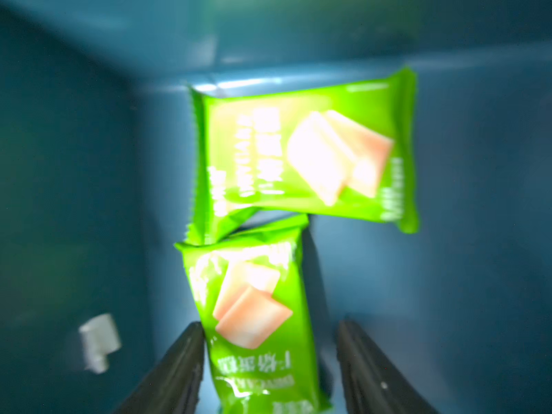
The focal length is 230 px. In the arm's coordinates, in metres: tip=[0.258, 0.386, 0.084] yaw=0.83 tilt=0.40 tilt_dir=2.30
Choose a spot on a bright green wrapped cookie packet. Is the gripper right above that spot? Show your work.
Bright green wrapped cookie packet: at (252, 315)
Where the gripper would land: (267, 338)
Gap right in the image ≈ -0.006 m
Gap up in the image ≈ 0.014 m
Image right, in the arm's axes = (cos(yaw), sin(yaw)) = (cos(0.83), sin(0.83)) = (0.675, 0.738)
Image up, in the arm's axes = (-sin(yaw), cos(yaw)) = (-0.738, 0.675)
Move = gap right · image right + gap up · image up = -0.006 · (0.675, 0.738) + 0.014 · (-0.738, 0.675) = (-0.014, 0.005) m
Target = tip + move = (0.258, 0.386) + (-0.014, 0.005) = (0.244, 0.391) m
Distance to move = √((-0.014)² + 0.005²) = 0.015 m
Lined up (within 0.02 m)? 0.015 < 0.02, so yes
